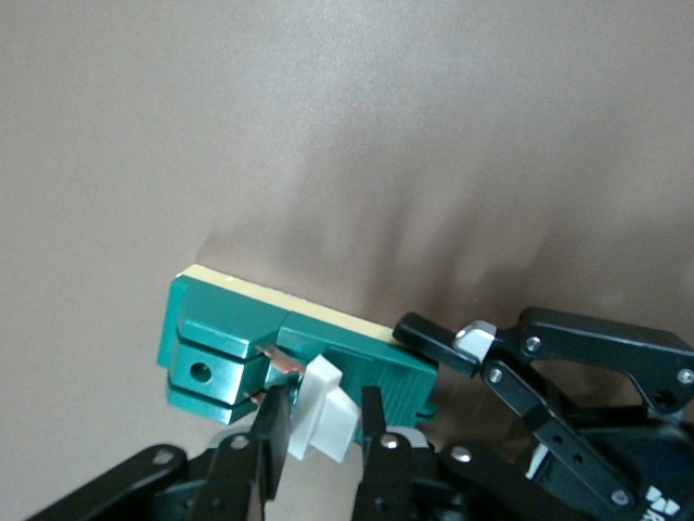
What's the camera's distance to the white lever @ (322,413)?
Around 15.6cm.
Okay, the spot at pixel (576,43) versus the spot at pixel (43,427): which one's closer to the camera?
The spot at pixel (576,43).
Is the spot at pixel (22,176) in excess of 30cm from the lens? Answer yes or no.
No.
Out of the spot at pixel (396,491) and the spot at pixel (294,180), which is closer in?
The spot at pixel (396,491).
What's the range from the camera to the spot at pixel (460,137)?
Around 17.2cm.
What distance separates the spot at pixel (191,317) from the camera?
Around 15.4cm.
